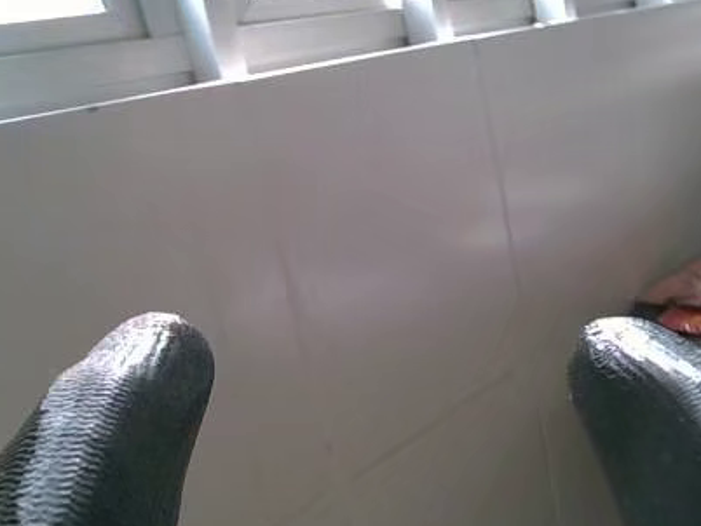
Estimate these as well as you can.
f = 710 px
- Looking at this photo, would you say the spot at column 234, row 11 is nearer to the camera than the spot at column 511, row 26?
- Yes.
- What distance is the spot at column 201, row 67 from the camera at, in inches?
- 17.0 inches.
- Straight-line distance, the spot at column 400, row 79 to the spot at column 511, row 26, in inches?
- 10.7 inches.
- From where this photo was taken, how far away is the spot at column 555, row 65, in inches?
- 21.7 inches.
